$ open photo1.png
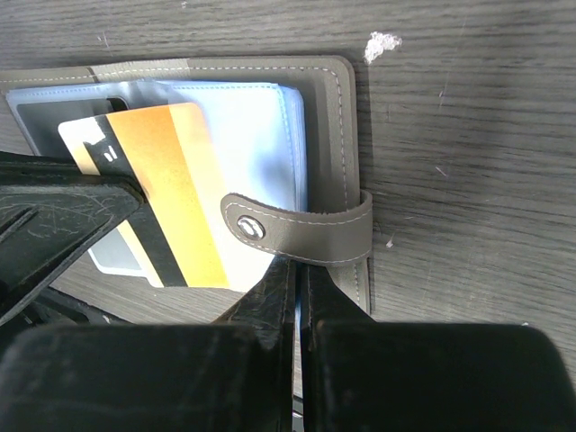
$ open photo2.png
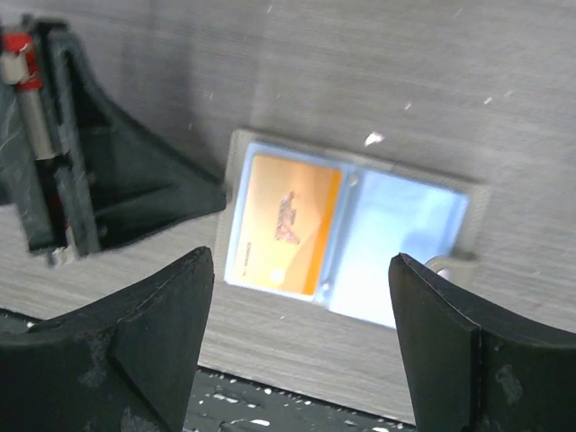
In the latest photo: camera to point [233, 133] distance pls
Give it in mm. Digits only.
251
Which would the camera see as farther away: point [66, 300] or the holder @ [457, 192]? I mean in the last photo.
point [66, 300]
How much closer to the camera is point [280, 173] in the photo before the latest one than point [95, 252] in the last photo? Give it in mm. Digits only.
70
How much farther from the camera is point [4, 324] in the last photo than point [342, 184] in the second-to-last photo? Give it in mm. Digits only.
203
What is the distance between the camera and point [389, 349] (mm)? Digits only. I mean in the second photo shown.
266
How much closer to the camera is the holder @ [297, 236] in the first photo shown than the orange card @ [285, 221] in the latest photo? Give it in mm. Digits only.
127
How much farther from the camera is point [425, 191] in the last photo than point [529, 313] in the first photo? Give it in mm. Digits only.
111
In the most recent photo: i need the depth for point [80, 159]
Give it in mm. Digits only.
174
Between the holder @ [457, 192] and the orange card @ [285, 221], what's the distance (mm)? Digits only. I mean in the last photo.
105
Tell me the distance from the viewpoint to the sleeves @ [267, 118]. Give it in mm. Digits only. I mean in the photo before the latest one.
119
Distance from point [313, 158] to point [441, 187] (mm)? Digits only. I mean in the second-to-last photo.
39
